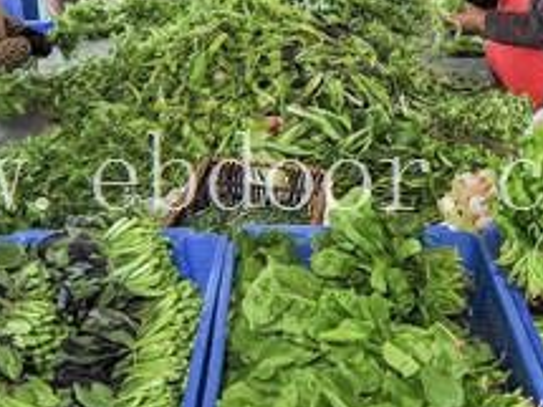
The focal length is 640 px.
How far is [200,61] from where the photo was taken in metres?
2.45

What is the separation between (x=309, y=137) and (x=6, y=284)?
112cm

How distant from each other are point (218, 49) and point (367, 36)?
753 mm

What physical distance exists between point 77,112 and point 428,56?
1.78m

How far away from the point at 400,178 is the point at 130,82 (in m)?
1.23

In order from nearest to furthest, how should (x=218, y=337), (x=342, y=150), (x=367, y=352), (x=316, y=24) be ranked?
(x=367, y=352), (x=218, y=337), (x=342, y=150), (x=316, y=24)

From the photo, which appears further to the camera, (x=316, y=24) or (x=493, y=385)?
(x=316, y=24)

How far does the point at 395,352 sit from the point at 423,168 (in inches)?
42.2

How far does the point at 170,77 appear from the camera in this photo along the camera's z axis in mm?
2508

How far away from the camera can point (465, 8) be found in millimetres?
3673

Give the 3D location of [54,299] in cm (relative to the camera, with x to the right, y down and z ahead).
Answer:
(-57, 25, 167)

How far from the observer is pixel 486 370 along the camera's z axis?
151 centimetres

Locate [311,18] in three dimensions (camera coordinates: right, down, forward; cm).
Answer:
(17, -81, 274)

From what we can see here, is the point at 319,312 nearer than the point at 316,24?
Yes

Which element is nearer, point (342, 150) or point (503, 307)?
point (503, 307)

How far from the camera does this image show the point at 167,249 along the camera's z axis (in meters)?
1.91

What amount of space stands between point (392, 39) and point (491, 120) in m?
0.68

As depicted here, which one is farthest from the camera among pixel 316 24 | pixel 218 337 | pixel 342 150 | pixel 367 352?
pixel 316 24

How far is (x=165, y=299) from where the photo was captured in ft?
5.81

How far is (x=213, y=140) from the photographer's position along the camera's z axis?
2322mm

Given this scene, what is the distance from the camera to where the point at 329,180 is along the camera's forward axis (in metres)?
2.13

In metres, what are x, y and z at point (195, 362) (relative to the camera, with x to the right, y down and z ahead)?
(-0.19, 0.38, 1.57)

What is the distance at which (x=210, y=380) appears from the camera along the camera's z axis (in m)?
1.51
